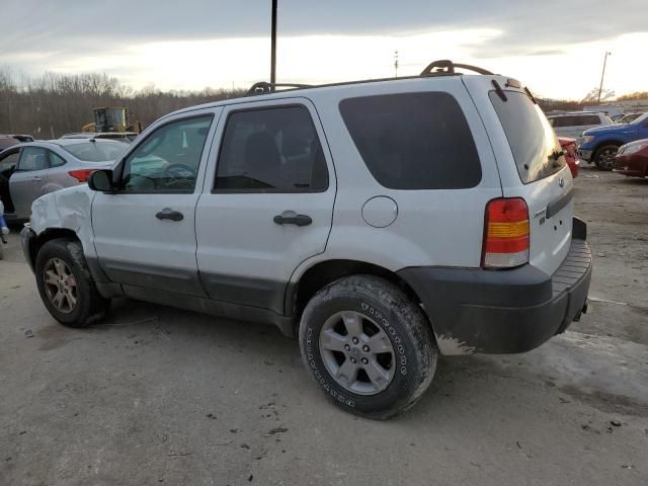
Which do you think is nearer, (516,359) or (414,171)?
(414,171)

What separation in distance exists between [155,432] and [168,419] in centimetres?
13

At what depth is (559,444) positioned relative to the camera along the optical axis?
257 centimetres

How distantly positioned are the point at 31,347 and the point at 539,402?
3884 millimetres

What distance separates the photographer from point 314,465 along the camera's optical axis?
2.48 m

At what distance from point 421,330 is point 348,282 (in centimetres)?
49

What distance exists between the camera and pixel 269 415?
2914mm

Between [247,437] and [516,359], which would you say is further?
[516,359]

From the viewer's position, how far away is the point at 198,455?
2580mm

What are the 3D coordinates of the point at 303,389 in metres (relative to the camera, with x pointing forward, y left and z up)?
(3.21, 0.14, -0.97)

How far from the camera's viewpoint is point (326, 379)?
2934 millimetres

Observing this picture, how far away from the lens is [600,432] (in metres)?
2.66

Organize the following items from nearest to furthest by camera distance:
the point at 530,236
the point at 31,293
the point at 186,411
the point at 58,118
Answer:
1. the point at 530,236
2. the point at 186,411
3. the point at 31,293
4. the point at 58,118

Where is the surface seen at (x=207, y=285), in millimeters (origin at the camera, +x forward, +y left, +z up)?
(3365, 814, -292)

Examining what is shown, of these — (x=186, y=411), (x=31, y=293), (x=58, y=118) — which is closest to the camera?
(x=186, y=411)

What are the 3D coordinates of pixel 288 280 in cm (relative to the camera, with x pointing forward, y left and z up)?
(298, 22, -23)

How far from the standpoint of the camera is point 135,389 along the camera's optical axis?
3.27 metres

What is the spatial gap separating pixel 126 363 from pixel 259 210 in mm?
1688

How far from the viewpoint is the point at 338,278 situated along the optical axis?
292 cm

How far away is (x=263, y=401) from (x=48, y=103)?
249 feet

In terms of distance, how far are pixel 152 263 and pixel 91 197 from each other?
2.85 ft

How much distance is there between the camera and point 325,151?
2771mm

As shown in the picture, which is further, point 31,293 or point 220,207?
point 31,293
